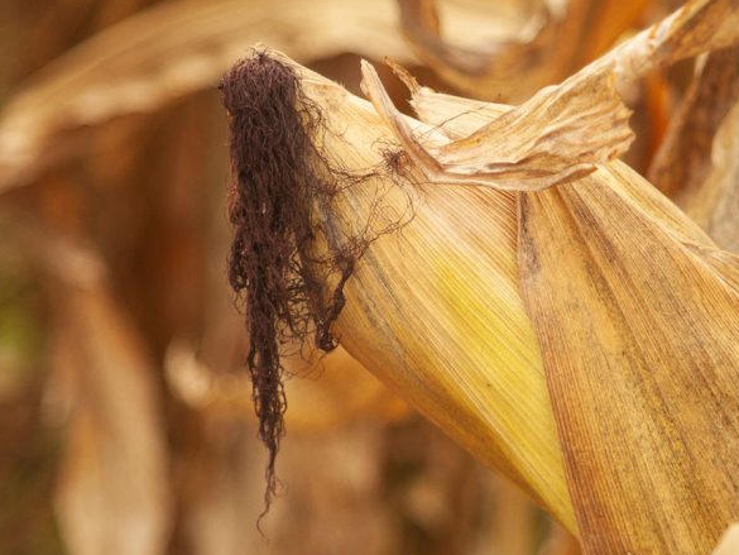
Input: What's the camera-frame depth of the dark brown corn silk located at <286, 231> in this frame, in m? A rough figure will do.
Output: 0.45 m
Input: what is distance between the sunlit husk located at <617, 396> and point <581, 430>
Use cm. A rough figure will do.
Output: 1 cm
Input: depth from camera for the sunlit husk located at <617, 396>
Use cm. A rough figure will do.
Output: 44 cm
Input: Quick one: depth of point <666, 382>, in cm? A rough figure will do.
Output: 44 cm
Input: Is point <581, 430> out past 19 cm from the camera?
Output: Yes
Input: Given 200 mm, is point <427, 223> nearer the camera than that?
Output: No
